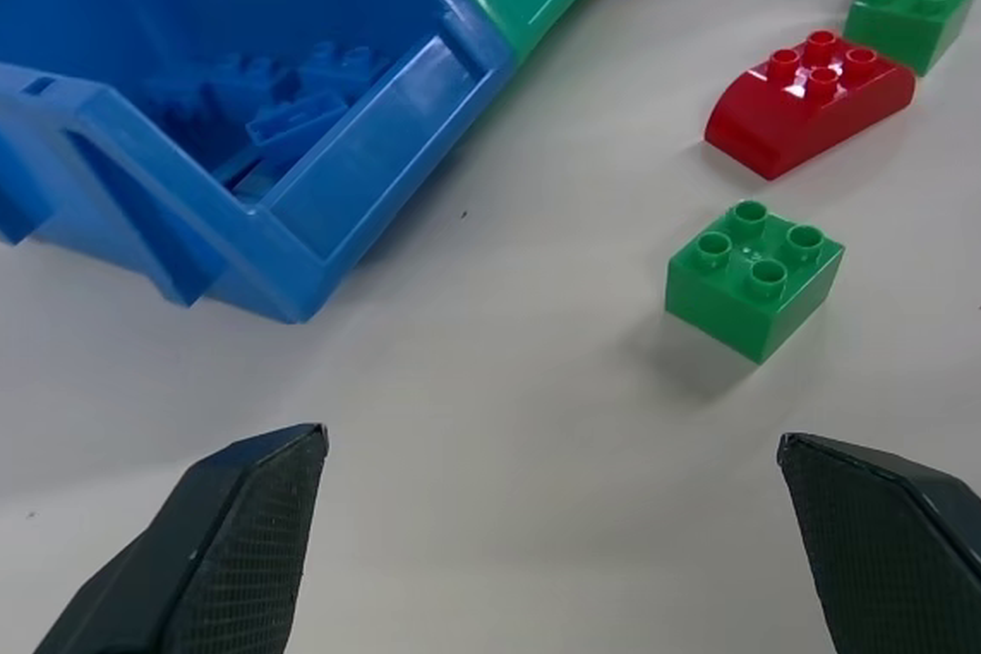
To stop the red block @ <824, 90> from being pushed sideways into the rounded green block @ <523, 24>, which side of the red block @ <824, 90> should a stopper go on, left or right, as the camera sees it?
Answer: left
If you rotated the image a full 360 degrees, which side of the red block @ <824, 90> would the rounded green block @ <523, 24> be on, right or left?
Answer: left
